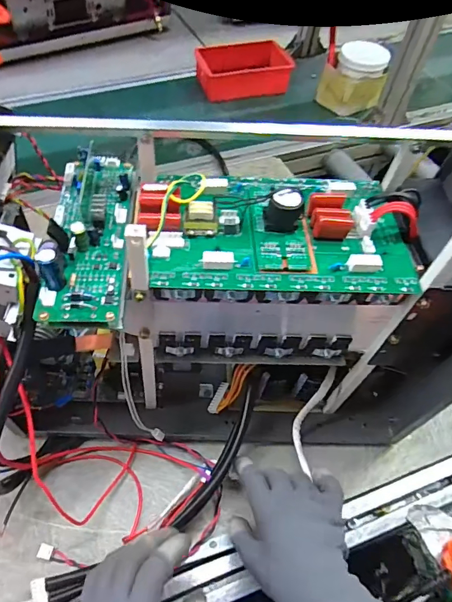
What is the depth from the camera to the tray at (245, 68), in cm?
94.6
